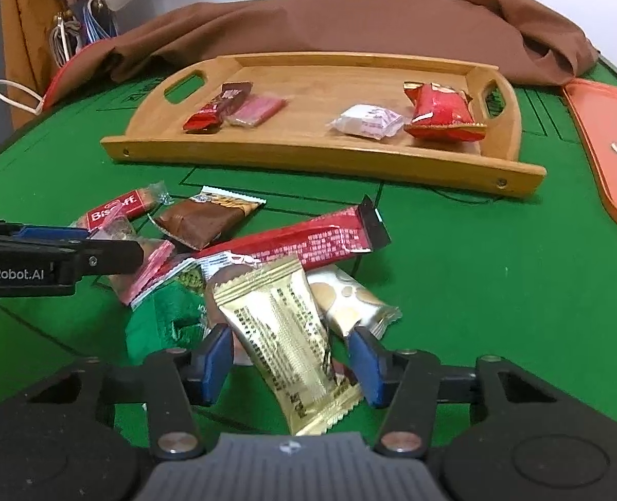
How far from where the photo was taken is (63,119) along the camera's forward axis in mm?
484

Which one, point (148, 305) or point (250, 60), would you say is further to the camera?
point (250, 60)

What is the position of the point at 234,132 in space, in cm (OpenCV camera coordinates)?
(-6.7, -10.7, 33.2)

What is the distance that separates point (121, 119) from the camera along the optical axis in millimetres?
432

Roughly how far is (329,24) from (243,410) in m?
0.499

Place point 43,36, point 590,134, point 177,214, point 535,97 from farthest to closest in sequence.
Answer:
1. point 43,36
2. point 535,97
3. point 590,134
4. point 177,214

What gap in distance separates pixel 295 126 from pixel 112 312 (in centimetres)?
21.9

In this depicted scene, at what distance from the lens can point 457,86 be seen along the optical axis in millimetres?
381

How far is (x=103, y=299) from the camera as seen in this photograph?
0.693ft

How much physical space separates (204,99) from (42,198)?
0.213 m

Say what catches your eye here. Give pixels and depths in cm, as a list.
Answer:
- green packet (164, 318): 16.6 cm
- gold packet (282, 339): 13.8 cm
- orange tray (615, 154): 28.1 cm

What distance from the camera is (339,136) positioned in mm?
308

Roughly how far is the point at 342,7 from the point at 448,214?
0.406 meters

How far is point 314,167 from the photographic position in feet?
0.921

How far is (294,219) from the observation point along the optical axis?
0.251m

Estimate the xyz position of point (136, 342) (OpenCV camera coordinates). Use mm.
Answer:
(-80, 44, 164)

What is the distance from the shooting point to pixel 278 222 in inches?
9.83

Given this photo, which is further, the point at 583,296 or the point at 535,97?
the point at 535,97
